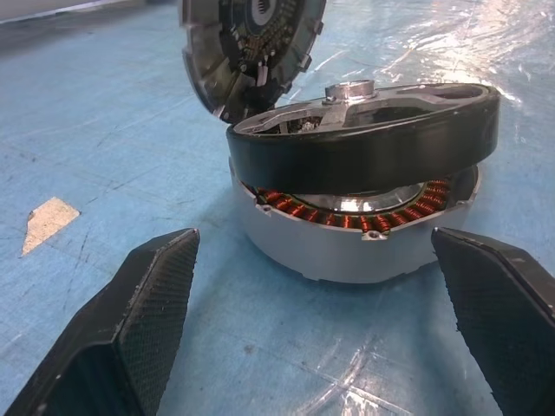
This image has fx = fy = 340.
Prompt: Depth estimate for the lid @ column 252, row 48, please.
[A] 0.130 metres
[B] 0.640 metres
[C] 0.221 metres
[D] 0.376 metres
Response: A

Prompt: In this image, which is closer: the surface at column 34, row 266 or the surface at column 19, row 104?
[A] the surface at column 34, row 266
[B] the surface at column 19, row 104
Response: A

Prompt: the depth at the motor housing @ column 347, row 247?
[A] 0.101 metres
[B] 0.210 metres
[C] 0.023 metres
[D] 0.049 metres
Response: A

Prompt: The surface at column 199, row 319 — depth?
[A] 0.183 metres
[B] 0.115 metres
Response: B

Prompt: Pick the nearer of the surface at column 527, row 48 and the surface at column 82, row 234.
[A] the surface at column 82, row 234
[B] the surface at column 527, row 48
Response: A

